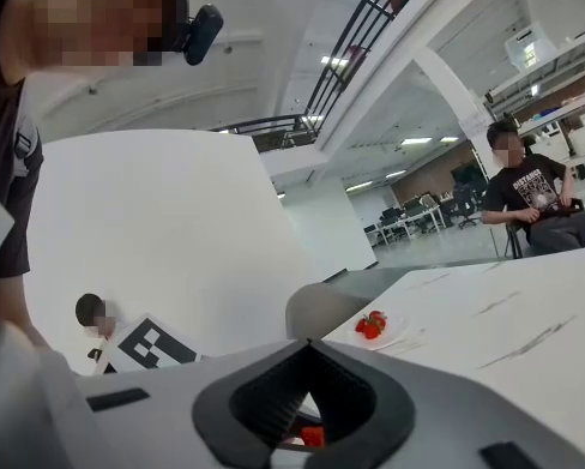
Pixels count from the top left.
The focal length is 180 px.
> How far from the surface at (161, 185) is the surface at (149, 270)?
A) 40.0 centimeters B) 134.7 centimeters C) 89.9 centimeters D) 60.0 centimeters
D
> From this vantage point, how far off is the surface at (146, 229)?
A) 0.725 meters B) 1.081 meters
B
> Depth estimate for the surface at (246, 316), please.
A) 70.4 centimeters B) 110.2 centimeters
B
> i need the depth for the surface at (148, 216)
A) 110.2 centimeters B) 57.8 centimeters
A
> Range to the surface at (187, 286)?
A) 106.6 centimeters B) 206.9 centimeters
A
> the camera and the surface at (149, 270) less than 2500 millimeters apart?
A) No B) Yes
B
